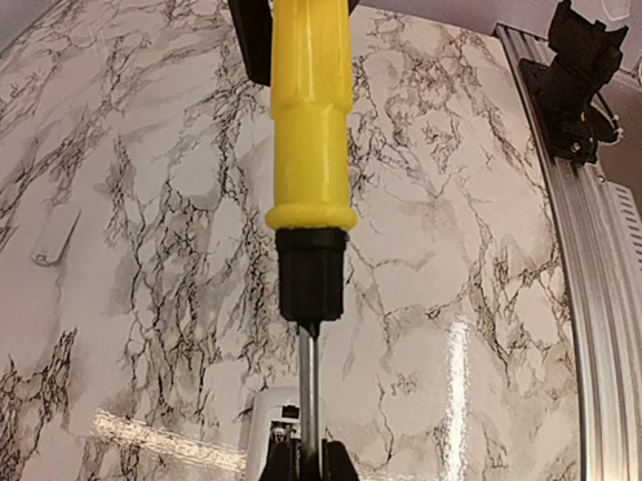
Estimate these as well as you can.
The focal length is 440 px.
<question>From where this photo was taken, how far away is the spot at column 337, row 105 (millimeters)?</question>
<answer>88mm</answer>
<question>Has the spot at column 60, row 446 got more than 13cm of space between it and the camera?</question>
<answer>yes</answer>
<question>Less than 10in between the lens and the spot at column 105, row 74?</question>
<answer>no</answer>
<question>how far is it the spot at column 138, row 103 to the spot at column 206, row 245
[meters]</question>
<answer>0.197m</answer>
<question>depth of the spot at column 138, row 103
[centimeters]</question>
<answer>41.3cm</answer>
